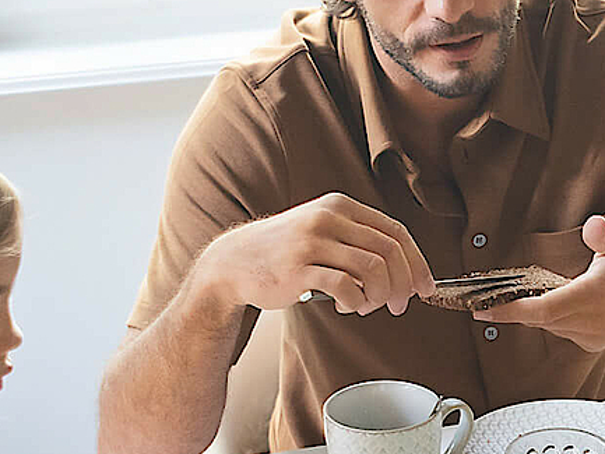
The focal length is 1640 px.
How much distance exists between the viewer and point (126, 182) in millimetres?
2354

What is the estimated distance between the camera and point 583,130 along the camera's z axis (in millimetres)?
1597

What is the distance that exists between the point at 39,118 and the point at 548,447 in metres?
1.22

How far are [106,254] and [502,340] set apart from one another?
0.92 metres

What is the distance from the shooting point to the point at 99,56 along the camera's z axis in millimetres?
2326

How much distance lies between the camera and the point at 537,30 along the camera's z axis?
1642 mm

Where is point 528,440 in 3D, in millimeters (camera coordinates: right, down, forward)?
(168, 160, 1224)

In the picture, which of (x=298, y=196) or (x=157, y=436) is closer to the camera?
(x=157, y=436)

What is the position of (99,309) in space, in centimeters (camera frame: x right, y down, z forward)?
(-27, 11, 241)

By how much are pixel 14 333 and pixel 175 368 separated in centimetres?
18

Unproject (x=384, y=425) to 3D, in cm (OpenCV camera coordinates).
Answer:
(6, 15, 124)

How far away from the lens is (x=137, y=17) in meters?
2.41

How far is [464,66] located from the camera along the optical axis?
1536 millimetres

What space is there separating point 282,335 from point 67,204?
2.44 feet

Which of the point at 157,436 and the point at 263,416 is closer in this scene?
the point at 157,436

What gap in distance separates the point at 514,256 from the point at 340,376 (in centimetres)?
20

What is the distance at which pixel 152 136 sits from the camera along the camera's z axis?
7.67 feet

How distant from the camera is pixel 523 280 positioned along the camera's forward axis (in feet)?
4.45

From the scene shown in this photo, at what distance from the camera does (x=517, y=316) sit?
1.28m

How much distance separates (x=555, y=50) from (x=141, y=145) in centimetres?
85
